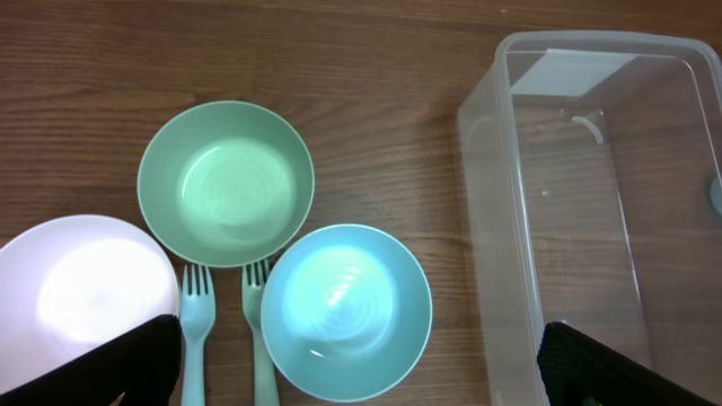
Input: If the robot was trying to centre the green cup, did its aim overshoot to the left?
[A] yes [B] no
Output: B
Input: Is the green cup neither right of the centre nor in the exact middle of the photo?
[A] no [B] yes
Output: B
